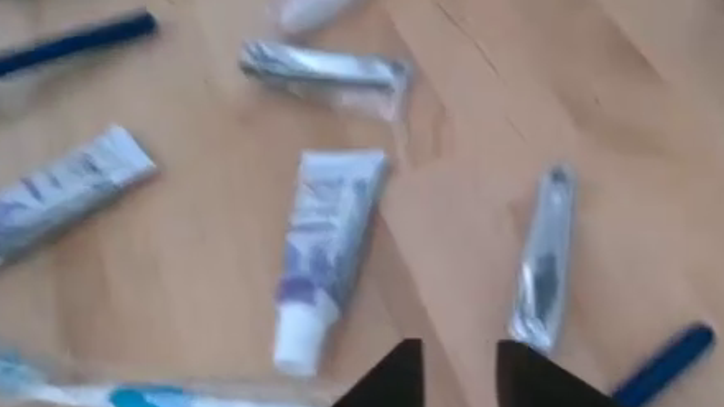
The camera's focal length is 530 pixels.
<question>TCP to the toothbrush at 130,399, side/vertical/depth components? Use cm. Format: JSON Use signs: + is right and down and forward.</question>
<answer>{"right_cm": -11.2, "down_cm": 5.1, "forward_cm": 6.6}</answer>
